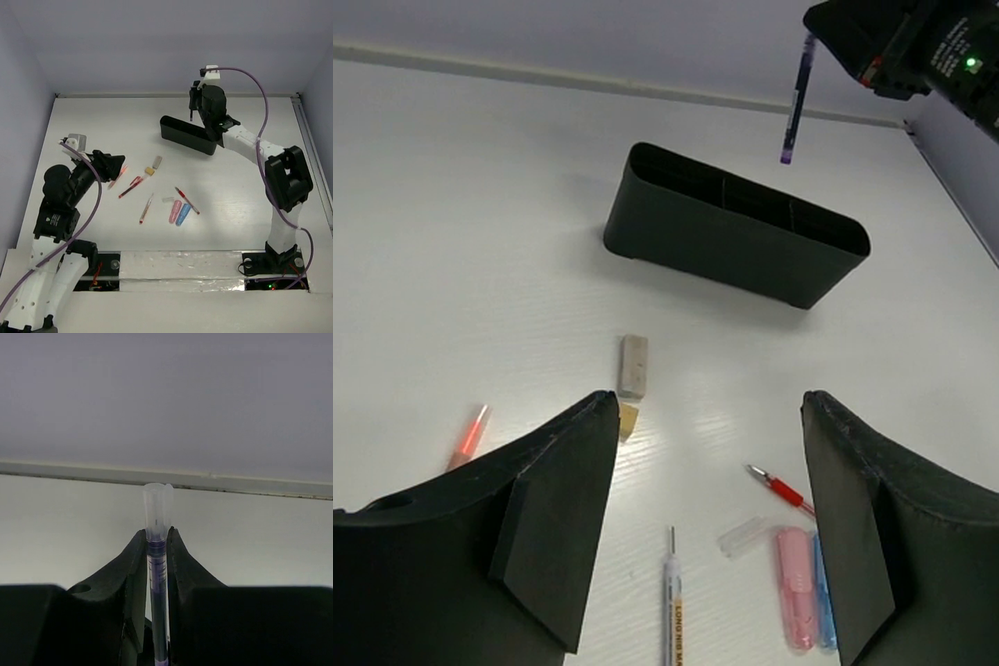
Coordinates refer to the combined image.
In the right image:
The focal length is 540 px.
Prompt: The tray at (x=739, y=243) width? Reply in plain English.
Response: The tray at (x=739, y=243): about 102 mm.

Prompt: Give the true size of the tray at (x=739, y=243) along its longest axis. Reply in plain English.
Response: Roughly 227 mm at its longest.

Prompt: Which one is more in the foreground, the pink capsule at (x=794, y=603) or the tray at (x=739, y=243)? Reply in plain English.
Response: That would be the pink capsule.

